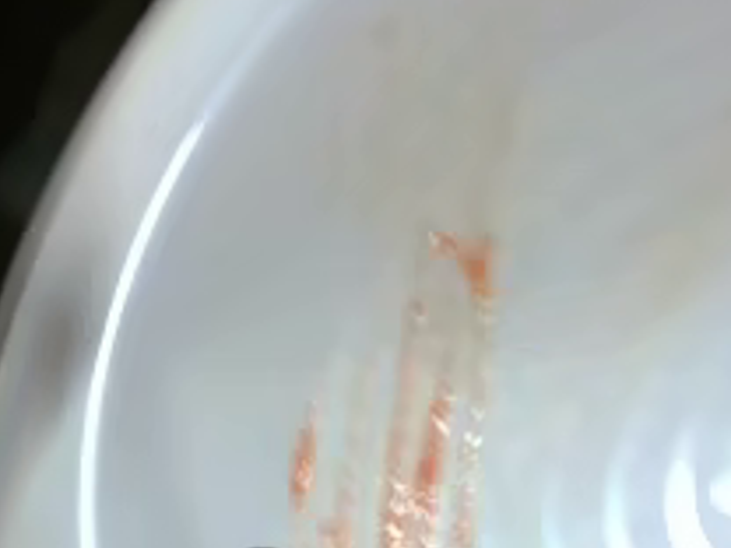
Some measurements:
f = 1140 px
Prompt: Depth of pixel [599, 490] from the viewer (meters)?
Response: 0.131 m

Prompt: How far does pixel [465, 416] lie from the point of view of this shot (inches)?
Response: 4.8 in

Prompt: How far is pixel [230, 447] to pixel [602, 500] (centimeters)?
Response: 4.1 cm

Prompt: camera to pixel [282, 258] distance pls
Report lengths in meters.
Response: 0.109 m

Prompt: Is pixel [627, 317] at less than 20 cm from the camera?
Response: yes

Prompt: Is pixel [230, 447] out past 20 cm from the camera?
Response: no

